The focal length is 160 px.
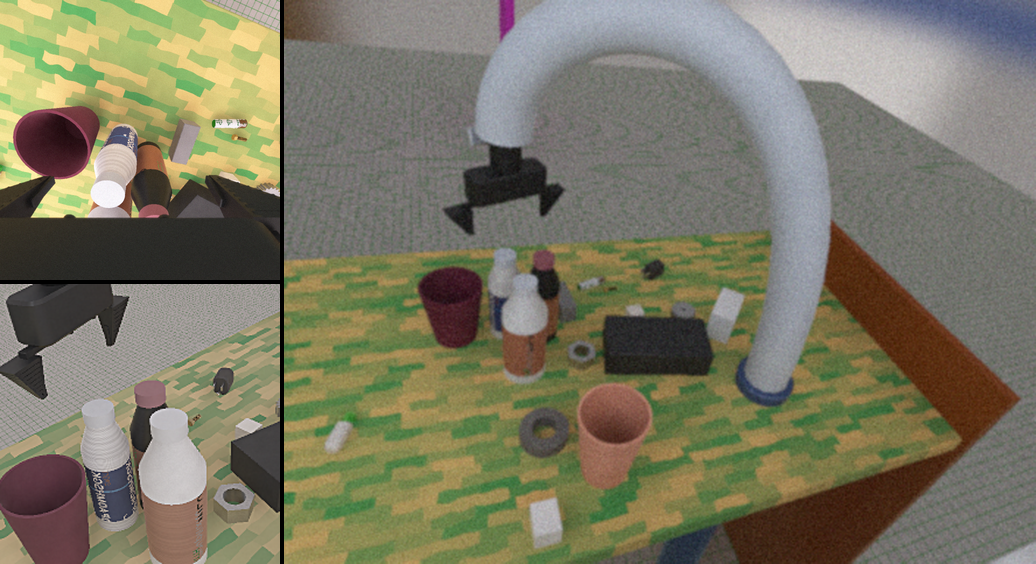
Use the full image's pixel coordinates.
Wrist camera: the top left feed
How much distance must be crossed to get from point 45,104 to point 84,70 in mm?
86

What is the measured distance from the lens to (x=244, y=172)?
30.0cm

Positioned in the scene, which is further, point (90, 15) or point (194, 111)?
point (194, 111)

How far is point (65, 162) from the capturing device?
0.706 feet

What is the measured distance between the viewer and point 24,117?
0.165 metres

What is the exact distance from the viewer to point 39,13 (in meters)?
0.212

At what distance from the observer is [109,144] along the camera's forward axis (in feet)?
0.610

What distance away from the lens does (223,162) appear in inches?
11.53

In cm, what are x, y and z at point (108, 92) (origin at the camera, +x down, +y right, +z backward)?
(-7.3, -4.9, -24.9)

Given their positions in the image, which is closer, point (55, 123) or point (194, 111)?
point (55, 123)

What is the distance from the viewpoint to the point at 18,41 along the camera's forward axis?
22.4 centimetres

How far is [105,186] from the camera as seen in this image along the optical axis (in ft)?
0.451

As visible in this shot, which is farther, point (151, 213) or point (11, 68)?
point (11, 68)

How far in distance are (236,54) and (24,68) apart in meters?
0.308

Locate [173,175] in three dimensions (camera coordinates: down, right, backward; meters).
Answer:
(0.067, 0.063, -0.303)

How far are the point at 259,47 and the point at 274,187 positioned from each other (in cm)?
24.2

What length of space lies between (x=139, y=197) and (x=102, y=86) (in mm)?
171
